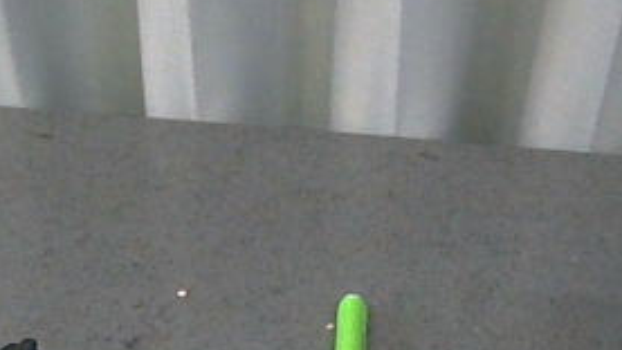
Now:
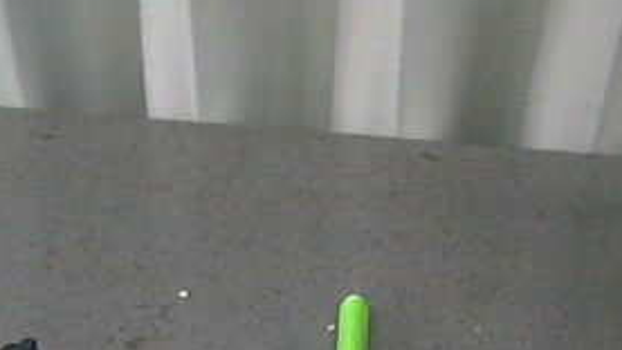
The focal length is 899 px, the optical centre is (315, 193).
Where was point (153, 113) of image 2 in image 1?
[152, 112]
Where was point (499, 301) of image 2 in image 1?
[498, 300]
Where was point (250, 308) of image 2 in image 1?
[248, 308]
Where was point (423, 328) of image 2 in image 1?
[421, 327]
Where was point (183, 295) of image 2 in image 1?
[181, 294]
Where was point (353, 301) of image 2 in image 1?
[352, 300]
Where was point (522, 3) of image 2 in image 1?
[520, 2]
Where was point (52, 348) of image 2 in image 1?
[51, 348]
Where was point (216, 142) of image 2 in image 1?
[215, 142]
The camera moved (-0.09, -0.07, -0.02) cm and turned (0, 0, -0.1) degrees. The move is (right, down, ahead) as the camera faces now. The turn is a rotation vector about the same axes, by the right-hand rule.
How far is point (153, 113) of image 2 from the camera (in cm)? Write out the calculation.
Same point in image 1: (152, 112)
Lens distortion: small
Corrected for the turn = (152, 112) rotated by (0, 0, 0.1) degrees = (152, 112)
Parallax in x = 152 - 153 = -1 px, too small to triangulate
Depth ≈ 69.8 cm
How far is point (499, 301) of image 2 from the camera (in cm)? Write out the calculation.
Same point in image 1: (498, 300)
Lens distortion: small
Corrected for the turn = (498, 300) rotated by (0, 0, 0.1) degrees = (498, 300)
Parallax in x = 498 - 499 = -1 px, too small to triangulate
Depth ≈ 51.6 cm
